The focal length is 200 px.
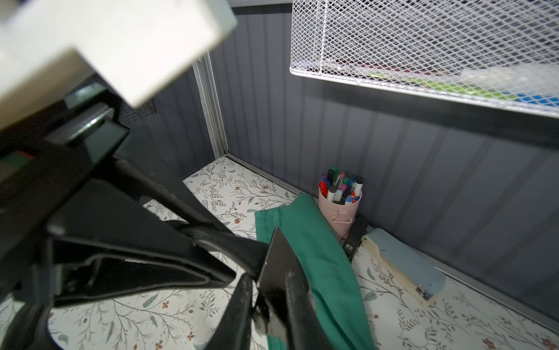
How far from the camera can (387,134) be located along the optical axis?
0.40 metres

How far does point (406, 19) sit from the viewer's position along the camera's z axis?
0.22 m

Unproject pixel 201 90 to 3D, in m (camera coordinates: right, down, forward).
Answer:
(-0.242, -0.264, 0.683)

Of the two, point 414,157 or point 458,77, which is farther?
point 414,157

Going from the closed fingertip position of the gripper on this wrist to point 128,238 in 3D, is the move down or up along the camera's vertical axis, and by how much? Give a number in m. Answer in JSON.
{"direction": "up", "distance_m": 0.027}

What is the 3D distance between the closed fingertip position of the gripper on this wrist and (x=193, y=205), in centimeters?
5.5

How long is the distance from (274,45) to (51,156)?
19.44 inches

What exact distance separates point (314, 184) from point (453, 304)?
1.213ft

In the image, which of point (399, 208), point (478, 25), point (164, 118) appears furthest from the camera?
point (164, 118)

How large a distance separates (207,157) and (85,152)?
0.76m

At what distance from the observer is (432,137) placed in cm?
35.0

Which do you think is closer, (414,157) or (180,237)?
(180,237)

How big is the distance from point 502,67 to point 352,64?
0.480 feet

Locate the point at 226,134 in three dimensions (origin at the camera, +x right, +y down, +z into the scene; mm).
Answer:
(-180, -140, 789)

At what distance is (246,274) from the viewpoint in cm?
8.3

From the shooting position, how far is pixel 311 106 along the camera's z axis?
0.48 meters

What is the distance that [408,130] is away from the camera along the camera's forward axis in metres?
0.37

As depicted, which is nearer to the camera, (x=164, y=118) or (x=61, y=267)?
(x=61, y=267)

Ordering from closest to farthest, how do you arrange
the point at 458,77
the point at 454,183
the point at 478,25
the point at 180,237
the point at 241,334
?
the point at 241,334 < the point at 180,237 < the point at 478,25 < the point at 458,77 < the point at 454,183

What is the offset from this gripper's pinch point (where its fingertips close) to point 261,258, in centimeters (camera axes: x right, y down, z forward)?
(-0.6, -1.0, 0.3)

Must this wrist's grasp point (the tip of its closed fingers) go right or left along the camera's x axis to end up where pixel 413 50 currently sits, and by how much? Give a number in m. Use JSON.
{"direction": "right", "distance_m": 0.166}

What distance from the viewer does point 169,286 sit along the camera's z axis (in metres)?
0.10

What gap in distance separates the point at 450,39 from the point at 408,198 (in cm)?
30.9

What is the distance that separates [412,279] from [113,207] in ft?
1.62

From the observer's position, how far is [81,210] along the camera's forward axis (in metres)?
0.07

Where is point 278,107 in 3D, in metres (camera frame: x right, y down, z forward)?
(0.022, -0.167, 0.549)

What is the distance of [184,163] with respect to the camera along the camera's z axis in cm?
73.0
